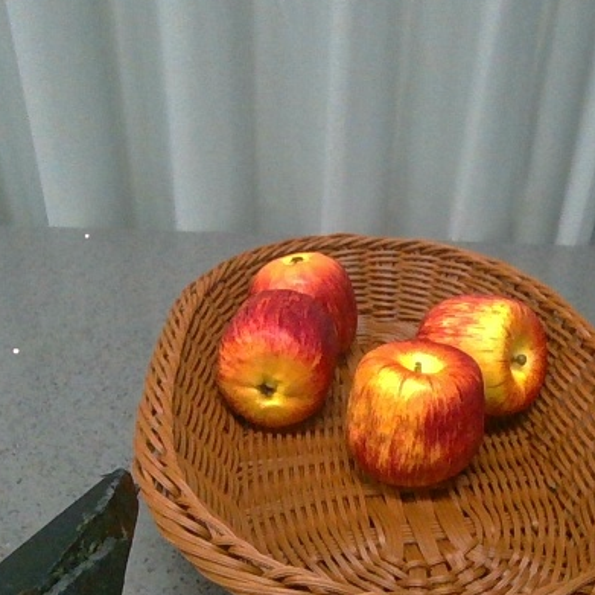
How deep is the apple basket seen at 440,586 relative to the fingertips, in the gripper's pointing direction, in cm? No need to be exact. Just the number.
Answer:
9
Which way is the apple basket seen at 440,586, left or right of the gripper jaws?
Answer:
right
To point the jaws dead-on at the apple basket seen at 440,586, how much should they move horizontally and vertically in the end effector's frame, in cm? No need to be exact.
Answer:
right 4, down 14
